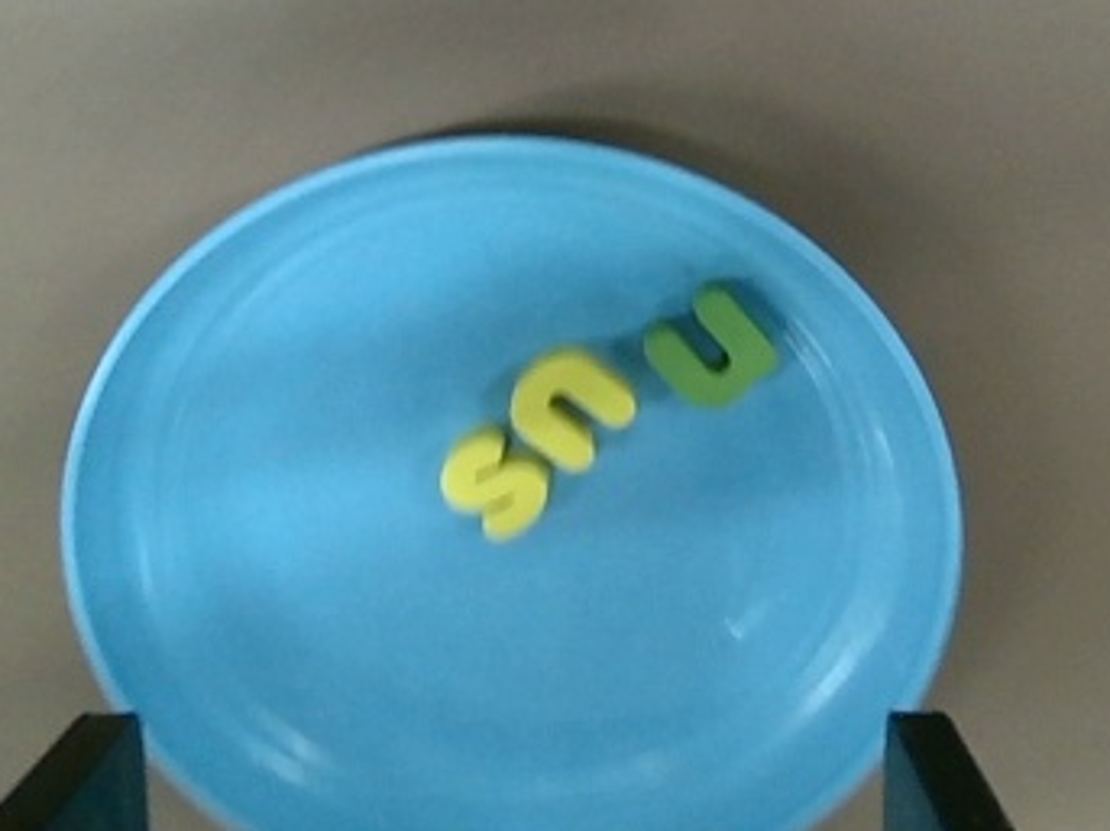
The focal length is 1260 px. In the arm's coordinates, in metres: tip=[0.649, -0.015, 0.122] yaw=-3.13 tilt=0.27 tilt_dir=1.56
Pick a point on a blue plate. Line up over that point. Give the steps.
Blue plate: at (270, 709)
Going straight down, the gripper lands at: (552, 364)
Offset right in the picture ≈ -0.071 m
Offset up in the picture ≈ -0.088 m
Picture right, in the arm's axes = (cos(yaw), sin(yaw)) = (cos(-3.13), sin(-3.13)) = (-1.000, -0.012)
Picture up, in the arm's axes = (-sin(yaw), cos(yaw)) = (0.012, -1.000)
Move = offset right × picture right + offset up × picture up = -0.071 × (-1.000, -0.012) + (-0.088) × (0.012, -1.000) = (0.070, 0.089) m
Goal = tip + move = (0.649, -0.015) + (0.070, 0.089) = (0.719, 0.074) m
Distance to move = √(0.070² + 0.089²) = 0.113 m
Lined up before the move (within 0.02 m)? 0.113 ≥ 0.02, so no
